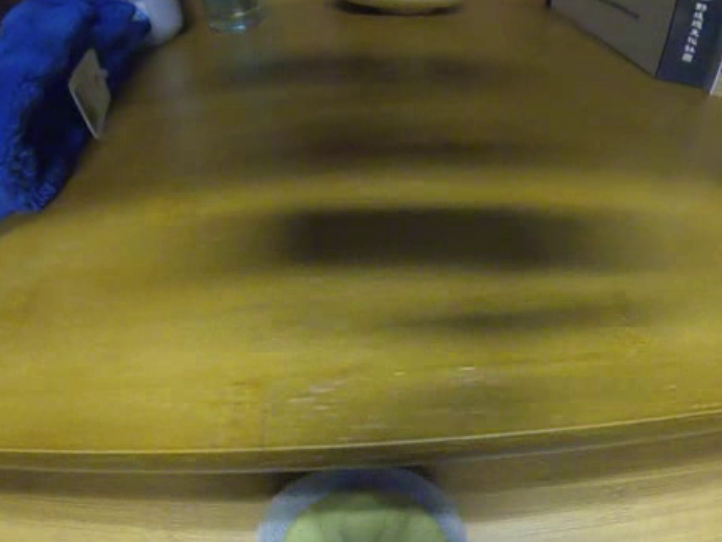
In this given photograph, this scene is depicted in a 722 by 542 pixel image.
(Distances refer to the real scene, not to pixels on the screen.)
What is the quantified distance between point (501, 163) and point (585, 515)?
16.3 cm

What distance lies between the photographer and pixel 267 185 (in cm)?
15.6

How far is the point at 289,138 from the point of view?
177mm

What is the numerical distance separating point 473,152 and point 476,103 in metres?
0.043

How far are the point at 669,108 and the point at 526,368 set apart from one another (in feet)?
0.601

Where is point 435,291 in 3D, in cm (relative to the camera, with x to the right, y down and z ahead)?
(1.7, 0.5, 12.0)

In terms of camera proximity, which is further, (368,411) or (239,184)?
(239,184)

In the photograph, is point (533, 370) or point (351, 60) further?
point (351, 60)

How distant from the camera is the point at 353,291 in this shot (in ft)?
0.399

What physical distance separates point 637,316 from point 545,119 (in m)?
0.106

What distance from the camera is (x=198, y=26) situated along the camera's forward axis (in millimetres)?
319

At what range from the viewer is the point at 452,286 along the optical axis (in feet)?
0.396

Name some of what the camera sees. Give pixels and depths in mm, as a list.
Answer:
- drawer handle (361,539): 136 mm
- bench (348,381): 104 mm

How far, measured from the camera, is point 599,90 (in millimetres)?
206

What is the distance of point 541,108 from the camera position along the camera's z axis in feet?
0.619

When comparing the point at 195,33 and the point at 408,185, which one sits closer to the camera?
the point at 408,185

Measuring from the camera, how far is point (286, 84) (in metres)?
0.216

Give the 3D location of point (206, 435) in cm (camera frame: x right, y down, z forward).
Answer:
(-3.2, 3.7, 9.7)
